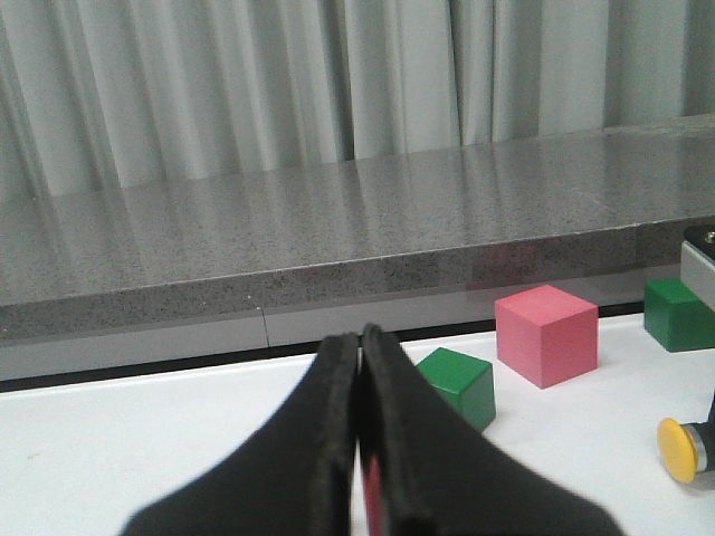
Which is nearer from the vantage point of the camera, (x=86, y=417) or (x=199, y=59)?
(x=86, y=417)

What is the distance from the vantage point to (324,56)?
3.565ft

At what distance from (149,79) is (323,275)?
0.783 metres

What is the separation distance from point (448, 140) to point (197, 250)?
0.673m

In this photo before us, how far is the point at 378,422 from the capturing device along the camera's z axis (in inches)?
3.53

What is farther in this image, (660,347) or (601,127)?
(601,127)

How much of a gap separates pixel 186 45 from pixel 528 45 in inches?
27.05

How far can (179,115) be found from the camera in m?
1.111

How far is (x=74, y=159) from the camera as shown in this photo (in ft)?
3.710

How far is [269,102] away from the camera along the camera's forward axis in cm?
111.7

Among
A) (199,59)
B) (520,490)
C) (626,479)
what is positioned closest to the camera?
(520,490)

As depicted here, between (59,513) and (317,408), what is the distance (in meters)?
0.408

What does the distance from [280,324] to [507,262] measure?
0.235m

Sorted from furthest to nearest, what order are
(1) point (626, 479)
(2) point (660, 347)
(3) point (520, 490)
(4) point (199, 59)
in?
(4) point (199, 59), (2) point (660, 347), (1) point (626, 479), (3) point (520, 490)

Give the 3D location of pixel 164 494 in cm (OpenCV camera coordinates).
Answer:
(-14.0, 18.1, 39.9)

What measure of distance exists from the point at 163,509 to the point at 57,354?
0.590 metres

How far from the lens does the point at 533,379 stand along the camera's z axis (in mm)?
469

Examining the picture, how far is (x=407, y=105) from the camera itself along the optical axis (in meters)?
1.127

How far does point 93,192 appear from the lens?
1.132 meters

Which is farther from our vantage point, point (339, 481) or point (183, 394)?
point (183, 394)

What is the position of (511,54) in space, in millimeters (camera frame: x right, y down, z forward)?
(305, -378, 1100)

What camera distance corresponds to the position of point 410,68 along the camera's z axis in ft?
3.621

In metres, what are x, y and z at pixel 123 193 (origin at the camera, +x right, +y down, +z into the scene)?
(-0.457, -0.096, 1.072)
